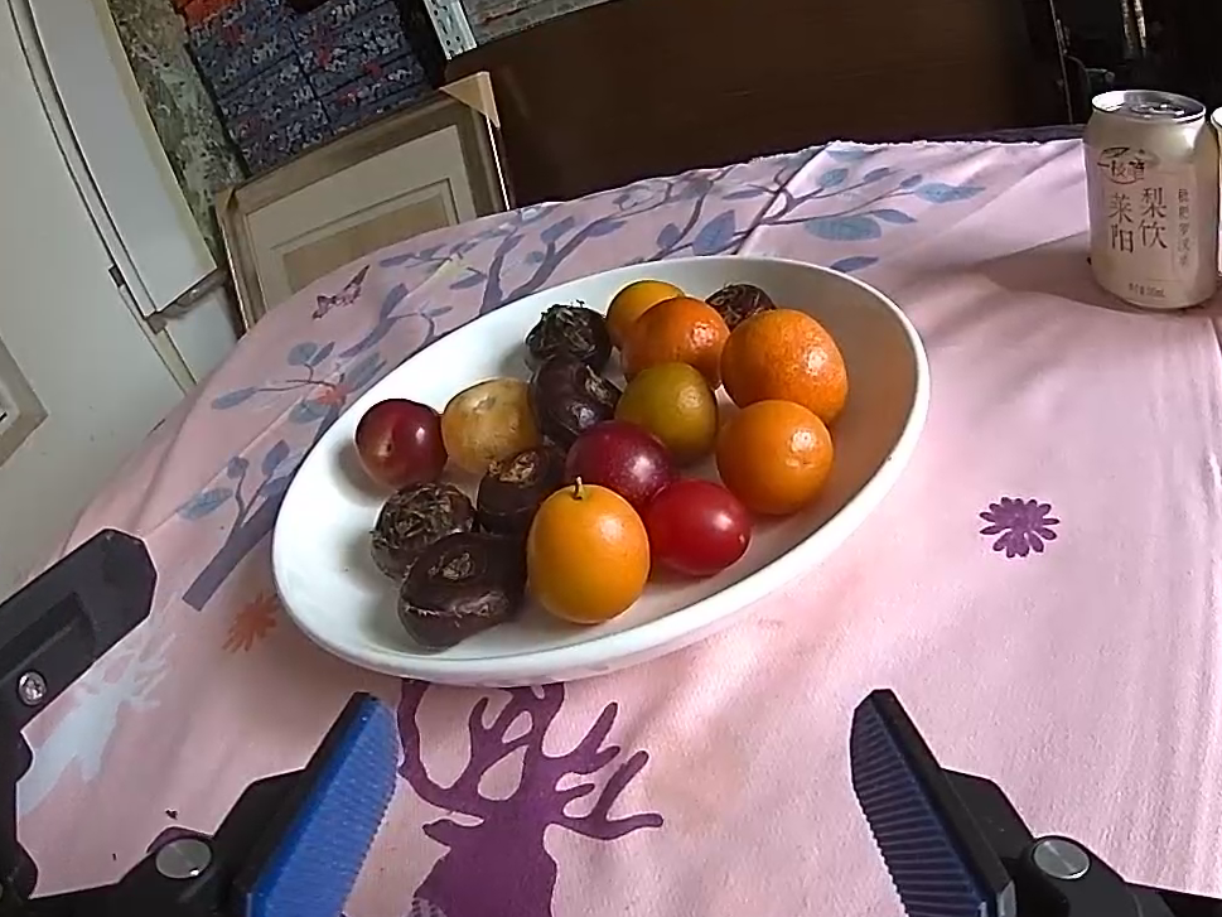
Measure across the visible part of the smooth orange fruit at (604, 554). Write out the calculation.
Physical size ≈ 3.5 cm
Opposite edges: (526, 554), (650, 554)
Size in the image = 650 − 526 = 124 px
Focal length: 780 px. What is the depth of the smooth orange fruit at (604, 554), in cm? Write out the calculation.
Distance from the camera = focal length × physical size / size in the image = 780 × 3.5 / 124 = 22.0 cm
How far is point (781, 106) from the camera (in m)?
1.011
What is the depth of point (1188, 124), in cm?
22.6
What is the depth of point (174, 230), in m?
1.310
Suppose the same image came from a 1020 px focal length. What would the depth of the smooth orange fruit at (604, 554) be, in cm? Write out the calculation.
Distance from the camera = focal length × physical size / size in the image = 1020 × 3.5 / 124 = 28.8 cm
